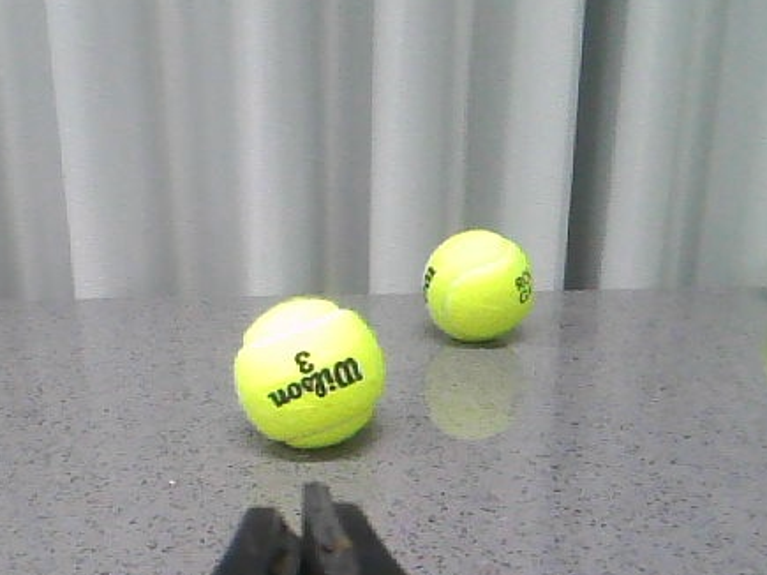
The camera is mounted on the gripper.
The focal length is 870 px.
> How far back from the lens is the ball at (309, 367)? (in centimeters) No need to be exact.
I'd estimate 36 centimeters.
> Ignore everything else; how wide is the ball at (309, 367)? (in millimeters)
63 millimeters
